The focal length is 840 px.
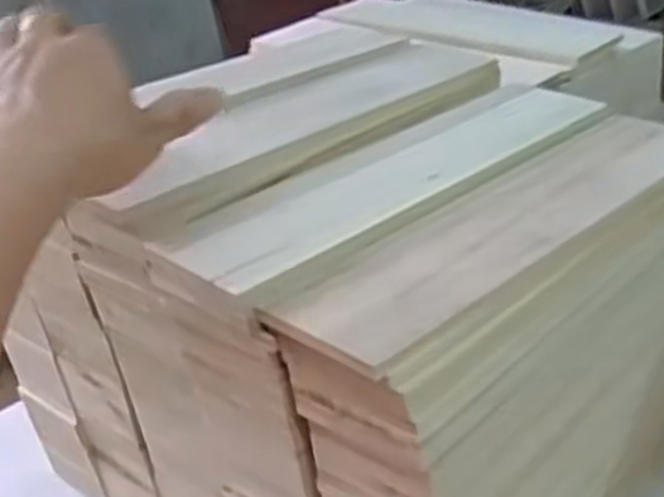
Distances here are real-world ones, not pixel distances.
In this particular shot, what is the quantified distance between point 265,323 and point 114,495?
0.383m

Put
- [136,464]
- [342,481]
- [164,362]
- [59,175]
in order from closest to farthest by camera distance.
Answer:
[59,175] → [342,481] → [164,362] → [136,464]

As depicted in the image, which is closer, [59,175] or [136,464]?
[59,175]

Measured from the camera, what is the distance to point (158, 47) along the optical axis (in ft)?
9.299

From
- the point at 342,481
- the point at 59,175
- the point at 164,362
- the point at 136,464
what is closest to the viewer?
the point at 59,175

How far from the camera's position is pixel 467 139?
58.1cm

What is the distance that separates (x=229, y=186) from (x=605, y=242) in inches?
9.21

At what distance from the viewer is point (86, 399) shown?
2.249 feet

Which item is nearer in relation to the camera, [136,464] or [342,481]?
[342,481]

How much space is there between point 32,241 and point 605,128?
38.5 cm

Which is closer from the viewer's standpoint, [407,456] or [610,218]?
[407,456]

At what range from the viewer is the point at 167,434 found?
2.007 feet

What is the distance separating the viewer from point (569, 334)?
48.6 centimetres

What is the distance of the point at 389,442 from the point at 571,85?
48.7 centimetres

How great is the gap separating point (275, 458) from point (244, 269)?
4.99 inches

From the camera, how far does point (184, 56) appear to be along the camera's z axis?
9.437ft

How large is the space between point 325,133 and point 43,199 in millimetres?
260

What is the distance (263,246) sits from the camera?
1.561ft

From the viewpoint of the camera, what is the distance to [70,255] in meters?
0.580

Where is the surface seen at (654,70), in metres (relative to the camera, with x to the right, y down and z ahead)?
(0.340, -0.189, 0.878)

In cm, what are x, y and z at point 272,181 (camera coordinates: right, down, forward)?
(-3.6, -4.1, 55.6)

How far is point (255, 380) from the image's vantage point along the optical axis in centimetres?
47.2

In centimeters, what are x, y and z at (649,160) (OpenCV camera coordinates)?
(20.6, -5.8, 53.4)
